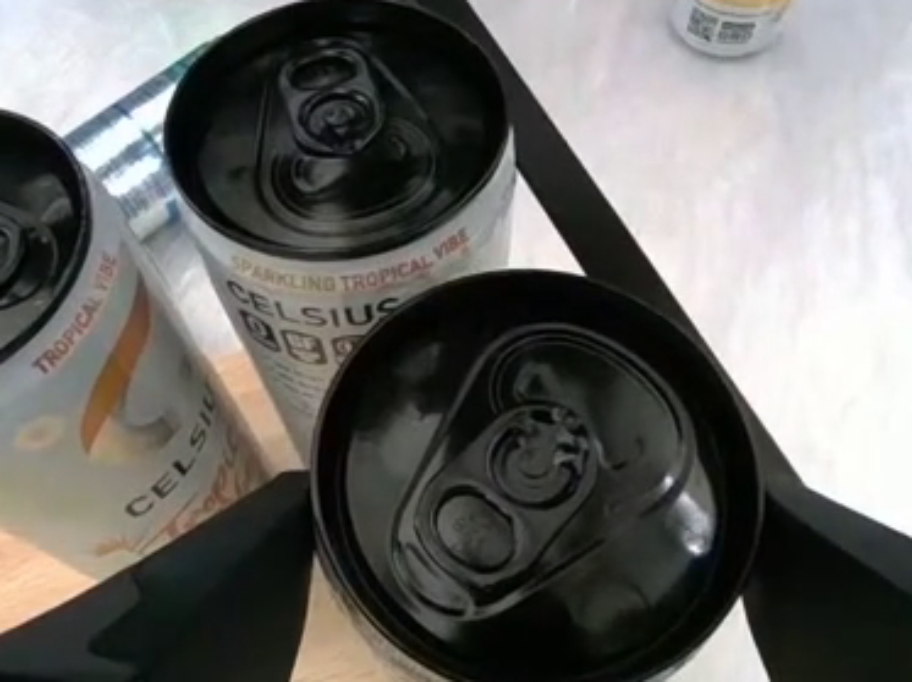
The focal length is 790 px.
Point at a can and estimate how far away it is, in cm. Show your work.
Position in the image: (338, 116)
Endpoints: (208, 269), (508, 119)
Size in the image = sqrt((508 - 208)**2 + (269 - 119)**2) = 335 px
True size ~ 5.0 cm
Depth = focal length * true size / size in the image = 790 * 5.0 / 335 = 11.8 cm
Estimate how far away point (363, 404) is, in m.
0.096
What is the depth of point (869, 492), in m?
0.291
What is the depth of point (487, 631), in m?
0.085
